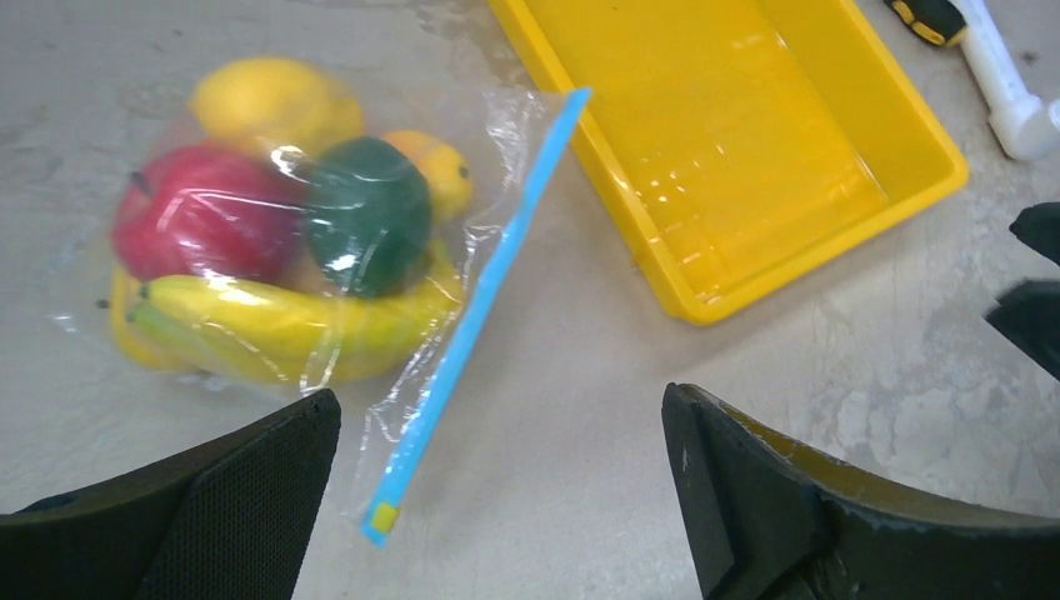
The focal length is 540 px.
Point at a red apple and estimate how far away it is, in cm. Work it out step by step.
Location: (208, 211)
Edges: (118, 211), (299, 213)
Apparent span = sqrt((299 - 118)^2 + (213 - 211)^2) = 181 px
Actual span ≈ 8.3 cm
Distance = focal length * actual span / apparent span = 540 * 8.3 / 181 = 24.8 cm
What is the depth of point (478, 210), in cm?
29.9
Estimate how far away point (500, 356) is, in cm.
36.9
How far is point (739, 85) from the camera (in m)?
0.44
